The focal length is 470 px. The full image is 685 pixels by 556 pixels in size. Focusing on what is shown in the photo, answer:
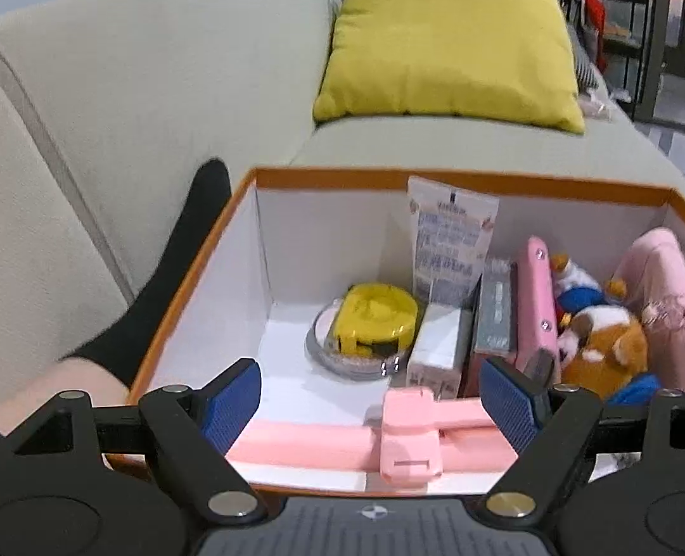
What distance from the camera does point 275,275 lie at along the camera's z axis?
0.343 metres

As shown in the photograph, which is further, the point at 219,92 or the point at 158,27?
the point at 219,92

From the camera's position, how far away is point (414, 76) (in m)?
0.697

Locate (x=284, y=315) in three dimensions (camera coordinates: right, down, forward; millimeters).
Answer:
(-43, 28, 348)

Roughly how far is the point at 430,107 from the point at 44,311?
626 millimetres

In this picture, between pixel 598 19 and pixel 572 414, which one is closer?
pixel 572 414

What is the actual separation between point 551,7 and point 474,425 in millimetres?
839

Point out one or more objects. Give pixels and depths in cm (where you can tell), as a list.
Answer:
- pink pouch (681, 311): 21.7 cm
- beige sofa (53, 116): 29.9 cm
- orange-rimmed box (452, 178): 28.6 cm
- key ring (599, 344)
- pink case (535, 306): 24.0 cm
- yellow tape measure (374, 318): 30.2 cm

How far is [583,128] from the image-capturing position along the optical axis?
66.1cm

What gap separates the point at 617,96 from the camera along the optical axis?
183.4 centimetres

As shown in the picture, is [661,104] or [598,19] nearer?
[598,19]

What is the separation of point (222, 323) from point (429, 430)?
121 millimetres

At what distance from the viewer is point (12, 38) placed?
10.89 inches

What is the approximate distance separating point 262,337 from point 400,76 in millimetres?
544

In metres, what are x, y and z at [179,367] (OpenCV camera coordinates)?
(-0.068, 0.038, 0.187)

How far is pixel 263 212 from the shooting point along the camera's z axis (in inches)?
12.24

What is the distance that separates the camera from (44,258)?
277 mm

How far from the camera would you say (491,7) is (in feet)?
2.347
